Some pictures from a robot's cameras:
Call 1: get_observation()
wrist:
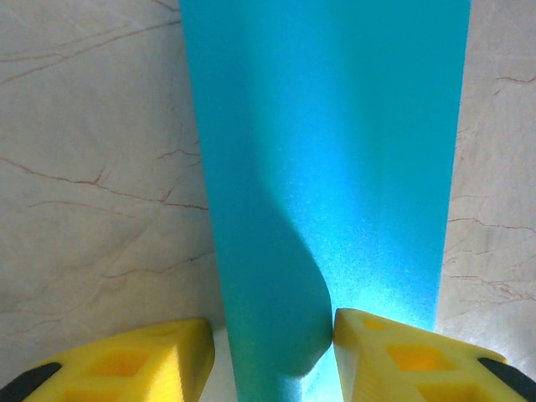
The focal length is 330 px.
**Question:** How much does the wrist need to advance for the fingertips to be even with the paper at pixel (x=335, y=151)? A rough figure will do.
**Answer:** 12 mm

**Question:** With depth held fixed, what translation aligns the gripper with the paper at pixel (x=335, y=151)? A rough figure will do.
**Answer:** Right: 17 mm / up: 47 mm

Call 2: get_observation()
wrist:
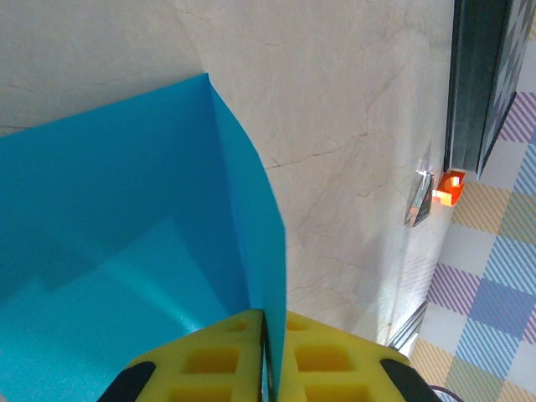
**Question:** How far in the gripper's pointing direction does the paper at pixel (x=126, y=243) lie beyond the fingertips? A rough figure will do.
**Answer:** 22 mm

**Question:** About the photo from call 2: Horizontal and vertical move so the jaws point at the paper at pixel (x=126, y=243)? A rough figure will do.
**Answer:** Left: 45 mm / up: 14 mm

